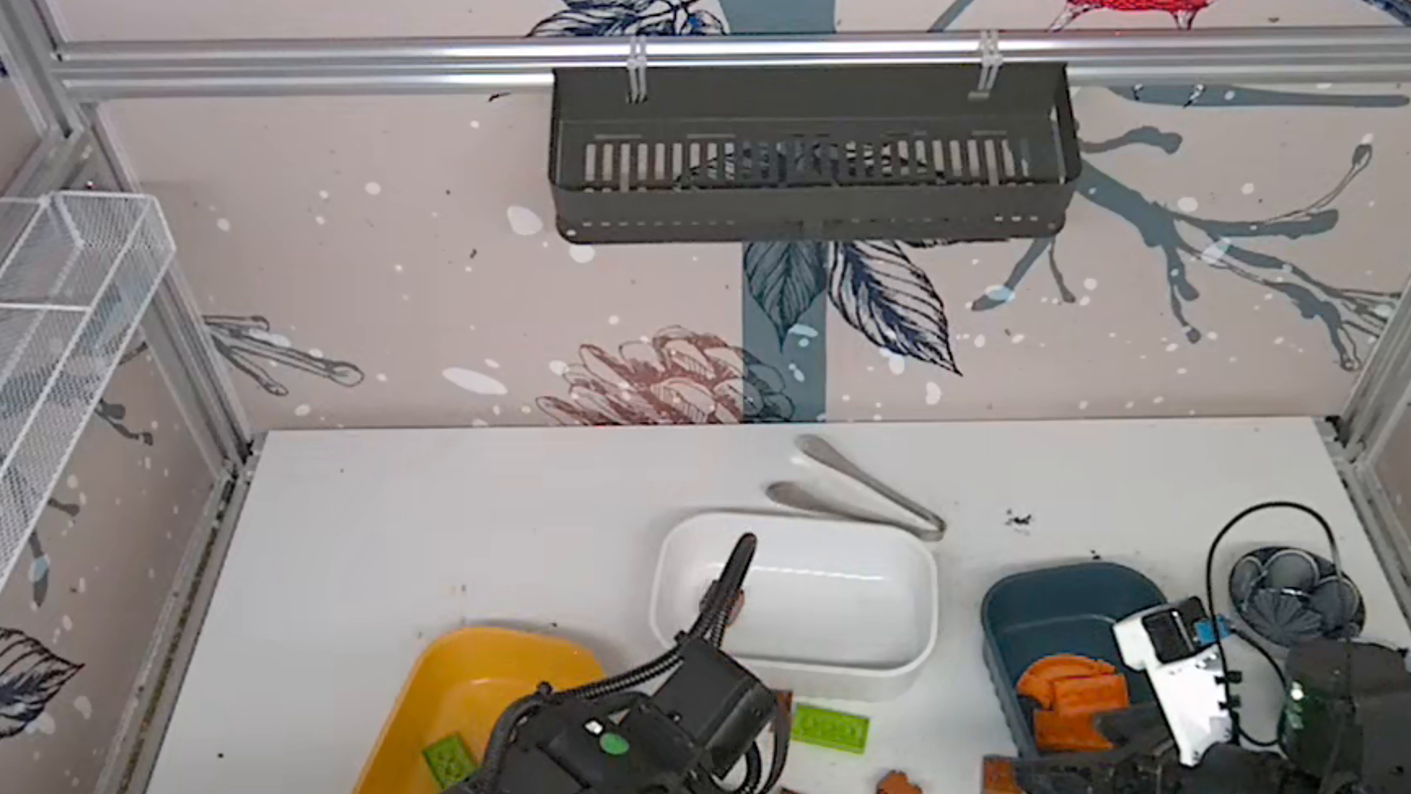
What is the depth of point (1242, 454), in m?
1.23
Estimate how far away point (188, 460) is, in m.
1.24
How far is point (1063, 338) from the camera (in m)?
1.22
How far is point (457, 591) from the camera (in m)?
1.12
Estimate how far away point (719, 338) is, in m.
1.22
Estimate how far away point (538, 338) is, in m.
1.22
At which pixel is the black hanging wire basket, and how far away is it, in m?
(808, 162), 1.087 m
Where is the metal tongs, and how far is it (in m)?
(846, 486), 1.212 m
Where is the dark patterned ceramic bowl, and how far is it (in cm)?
(1284, 586), 107.2 cm
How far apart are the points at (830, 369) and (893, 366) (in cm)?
6.8
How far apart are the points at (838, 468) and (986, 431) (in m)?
0.17
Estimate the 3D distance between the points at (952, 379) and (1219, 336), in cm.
27.3
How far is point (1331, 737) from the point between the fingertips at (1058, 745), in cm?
19.8
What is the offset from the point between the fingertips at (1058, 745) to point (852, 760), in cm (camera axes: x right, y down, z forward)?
-11.7, 4.9, 20.9
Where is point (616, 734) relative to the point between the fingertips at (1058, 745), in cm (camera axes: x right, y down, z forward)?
-27.8, -3.6, -17.1
